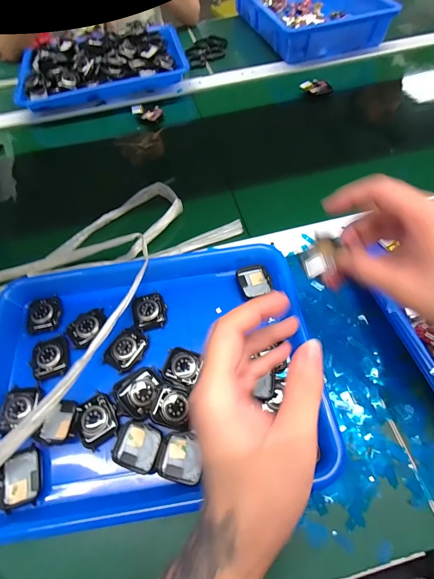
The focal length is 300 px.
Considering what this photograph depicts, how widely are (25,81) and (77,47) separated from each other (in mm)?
156

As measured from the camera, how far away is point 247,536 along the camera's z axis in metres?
0.151

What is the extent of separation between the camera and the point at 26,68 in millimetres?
609

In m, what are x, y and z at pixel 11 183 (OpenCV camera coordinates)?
(-0.503, -0.259, 0.743)

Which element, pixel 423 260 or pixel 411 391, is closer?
pixel 423 260

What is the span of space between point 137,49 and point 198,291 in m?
0.564

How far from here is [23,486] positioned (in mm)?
273

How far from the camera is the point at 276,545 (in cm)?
15.4

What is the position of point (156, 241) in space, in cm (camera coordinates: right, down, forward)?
(-8.5, -6.7, 42.9)

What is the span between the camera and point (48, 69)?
572mm

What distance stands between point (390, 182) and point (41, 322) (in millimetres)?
370

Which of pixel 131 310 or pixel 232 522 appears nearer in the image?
pixel 232 522

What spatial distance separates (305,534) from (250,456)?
6.51 inches

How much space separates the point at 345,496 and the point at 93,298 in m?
0.328

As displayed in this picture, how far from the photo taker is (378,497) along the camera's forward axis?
0.859 feet

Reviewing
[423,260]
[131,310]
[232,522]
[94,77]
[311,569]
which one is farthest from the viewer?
[94,77]

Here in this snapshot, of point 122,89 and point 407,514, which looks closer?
point 407,514

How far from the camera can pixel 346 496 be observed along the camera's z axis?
0.862 ft

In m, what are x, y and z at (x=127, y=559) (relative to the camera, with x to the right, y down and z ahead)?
(-0.079, 0.238, 0.268)

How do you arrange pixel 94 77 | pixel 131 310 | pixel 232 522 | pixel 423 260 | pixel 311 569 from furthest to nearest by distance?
pixel 94 77 → pixel 131 310 → pixel 311 569 → pixel 423 260 → pixel 232 522

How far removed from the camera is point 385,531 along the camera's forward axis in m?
0.251

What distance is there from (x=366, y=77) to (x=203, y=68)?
14.08 inches

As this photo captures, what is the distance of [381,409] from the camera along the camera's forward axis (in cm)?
29.5
